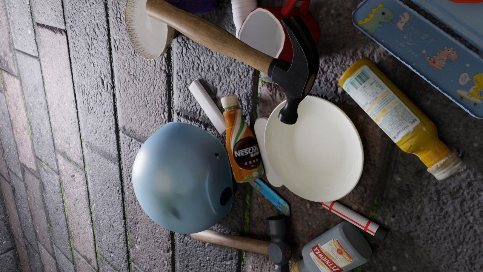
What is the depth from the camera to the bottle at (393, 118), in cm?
46.5
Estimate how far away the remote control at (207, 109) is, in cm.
73.5
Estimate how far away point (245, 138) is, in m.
0.639
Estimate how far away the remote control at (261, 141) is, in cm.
65.6
